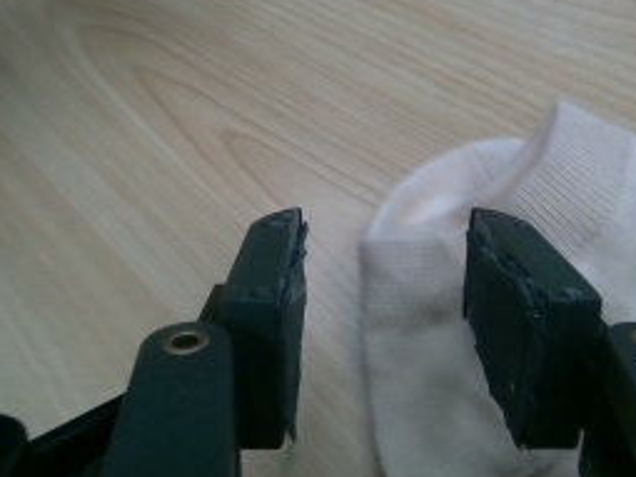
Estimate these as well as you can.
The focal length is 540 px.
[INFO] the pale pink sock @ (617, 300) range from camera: 3.8 in
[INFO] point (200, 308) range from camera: 5.2 in
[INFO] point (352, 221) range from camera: 5.5 in
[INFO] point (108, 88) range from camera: 7.1 in
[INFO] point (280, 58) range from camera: 7.0 in
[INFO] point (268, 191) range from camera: 5.8 in
